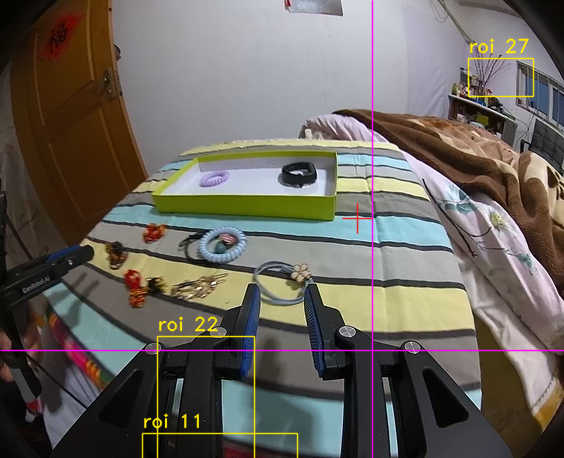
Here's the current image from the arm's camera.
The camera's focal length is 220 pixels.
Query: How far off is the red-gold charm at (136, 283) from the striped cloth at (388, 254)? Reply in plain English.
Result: Around 27.0 centimetres.
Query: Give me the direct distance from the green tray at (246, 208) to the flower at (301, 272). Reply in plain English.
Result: ~12.2 centimetres
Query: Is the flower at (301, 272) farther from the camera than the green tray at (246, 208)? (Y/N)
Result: N
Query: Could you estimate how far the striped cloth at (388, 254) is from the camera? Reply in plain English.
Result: That's 20.4 centimetres.
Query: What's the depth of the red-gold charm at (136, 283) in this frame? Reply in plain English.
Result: Somewhere near 19.4 centimetres.
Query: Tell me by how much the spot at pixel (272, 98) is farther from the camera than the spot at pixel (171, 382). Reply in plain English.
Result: 112.1 centimetres farther.
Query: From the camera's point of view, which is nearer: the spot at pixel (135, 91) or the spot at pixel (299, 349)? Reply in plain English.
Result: Closer: the spot at pixel (299, 349)
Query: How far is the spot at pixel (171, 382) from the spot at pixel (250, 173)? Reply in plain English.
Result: Roughly 35.6 centimetres in a straight line.
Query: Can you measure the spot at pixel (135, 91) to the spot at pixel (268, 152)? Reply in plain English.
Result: Estimated: 127.4 centimetres.
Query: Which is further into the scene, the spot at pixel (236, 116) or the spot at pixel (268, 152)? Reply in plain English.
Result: I think the spot at pixel (236, 116).
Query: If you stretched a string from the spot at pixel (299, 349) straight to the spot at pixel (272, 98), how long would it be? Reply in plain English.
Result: Straight line: 141.8 centimetres.
